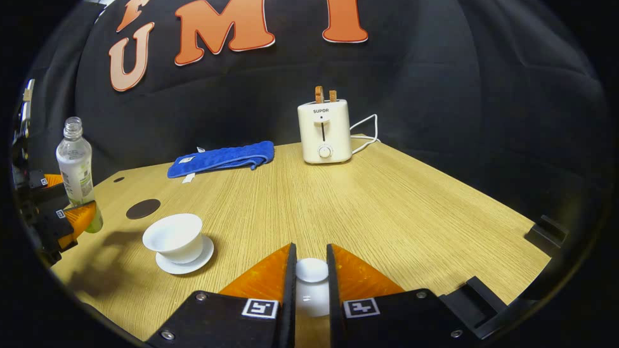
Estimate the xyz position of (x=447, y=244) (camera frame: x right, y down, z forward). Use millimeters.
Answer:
(161, 98, 184)

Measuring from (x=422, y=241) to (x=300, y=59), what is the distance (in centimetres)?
66.1

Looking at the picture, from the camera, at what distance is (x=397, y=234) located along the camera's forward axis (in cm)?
22.7

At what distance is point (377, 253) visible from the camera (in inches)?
8.06

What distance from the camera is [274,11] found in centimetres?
46.0

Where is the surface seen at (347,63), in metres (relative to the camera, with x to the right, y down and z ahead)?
(0.135, -0.427, 0.595)

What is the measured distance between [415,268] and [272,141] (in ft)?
2.158

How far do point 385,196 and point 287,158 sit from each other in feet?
1.124

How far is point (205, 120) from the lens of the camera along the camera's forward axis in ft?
2.097

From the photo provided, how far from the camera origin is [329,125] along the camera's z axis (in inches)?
18.30

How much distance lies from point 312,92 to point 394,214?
548mm

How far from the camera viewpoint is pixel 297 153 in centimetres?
63.5

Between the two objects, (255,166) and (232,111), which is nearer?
(255,166)

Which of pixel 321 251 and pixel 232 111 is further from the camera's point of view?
pixel 232 111

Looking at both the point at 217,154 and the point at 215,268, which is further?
the point at 217,154

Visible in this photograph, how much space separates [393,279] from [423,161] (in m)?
0.642

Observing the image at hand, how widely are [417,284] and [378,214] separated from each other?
0.467 ft

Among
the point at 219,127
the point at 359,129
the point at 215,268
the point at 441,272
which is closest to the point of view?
the point at 441,272

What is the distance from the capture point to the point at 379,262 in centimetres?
19.1

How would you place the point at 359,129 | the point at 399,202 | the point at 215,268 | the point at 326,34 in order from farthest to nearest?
1. the point at 359,129
2. the point at 326,34
3. the point at 399,202
4. the point at 215,268

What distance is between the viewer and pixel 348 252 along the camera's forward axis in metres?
0.134

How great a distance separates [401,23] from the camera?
494 millimetres

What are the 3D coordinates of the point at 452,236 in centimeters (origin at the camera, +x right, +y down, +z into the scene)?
(17.6, 9.2, 19.4)
